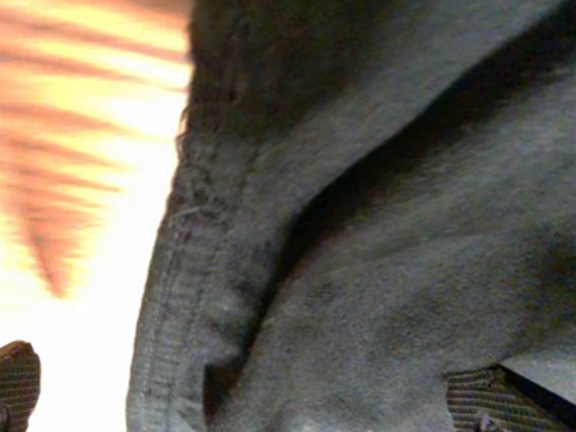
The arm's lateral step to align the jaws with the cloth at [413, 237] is 31 mm right.
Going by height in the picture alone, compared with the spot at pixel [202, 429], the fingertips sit higher.
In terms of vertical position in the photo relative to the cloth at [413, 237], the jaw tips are further down.
